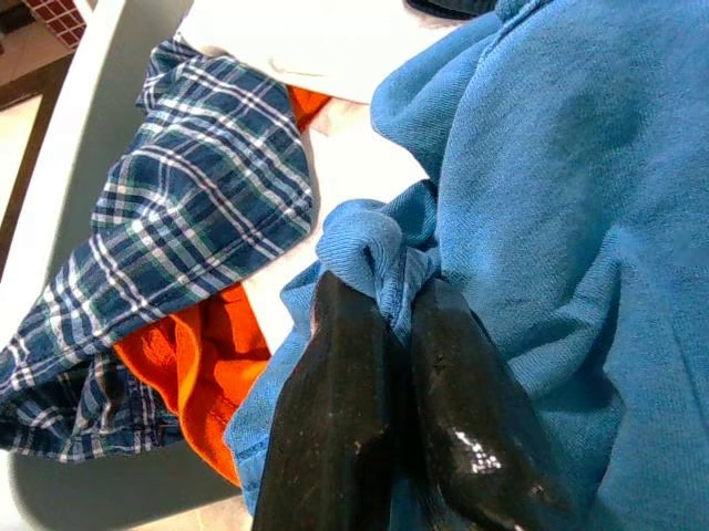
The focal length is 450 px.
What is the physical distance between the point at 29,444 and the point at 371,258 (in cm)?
15.6

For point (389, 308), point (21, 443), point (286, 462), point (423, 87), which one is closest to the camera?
point (286, 462)

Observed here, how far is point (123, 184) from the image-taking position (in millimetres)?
155

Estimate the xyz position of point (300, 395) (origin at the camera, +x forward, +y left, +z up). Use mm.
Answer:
(64, 8, -19)

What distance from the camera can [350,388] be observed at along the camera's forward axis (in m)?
0.06

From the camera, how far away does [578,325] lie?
0.09 m

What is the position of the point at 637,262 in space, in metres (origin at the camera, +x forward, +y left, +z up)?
(0.094, -0.059, 0.001)

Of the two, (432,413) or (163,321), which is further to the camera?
(163,321)

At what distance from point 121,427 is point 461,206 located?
153 mm

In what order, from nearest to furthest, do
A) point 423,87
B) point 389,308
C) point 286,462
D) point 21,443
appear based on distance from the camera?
1. point 286,462
2. point 389,308
3. point 423,87
4. point 21,443

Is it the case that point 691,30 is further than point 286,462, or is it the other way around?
point 691,30

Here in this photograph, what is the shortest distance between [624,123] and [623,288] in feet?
0.11

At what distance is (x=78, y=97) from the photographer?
0.24 metres

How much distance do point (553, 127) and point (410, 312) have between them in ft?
0.17

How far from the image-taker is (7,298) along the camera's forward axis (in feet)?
0.59

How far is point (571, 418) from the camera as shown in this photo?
90 mm

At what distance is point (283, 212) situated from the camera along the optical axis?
16.3cm

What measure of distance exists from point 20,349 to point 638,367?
0.18 meters

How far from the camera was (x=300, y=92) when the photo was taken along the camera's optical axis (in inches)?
7.16

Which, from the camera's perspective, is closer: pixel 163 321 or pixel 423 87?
pixel 423 87

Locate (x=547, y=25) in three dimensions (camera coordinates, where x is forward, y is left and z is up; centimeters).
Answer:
(9.1, -3.9, 4.9)

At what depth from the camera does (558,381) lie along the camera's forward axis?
91 mm

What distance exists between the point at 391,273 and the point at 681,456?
0.06 metres
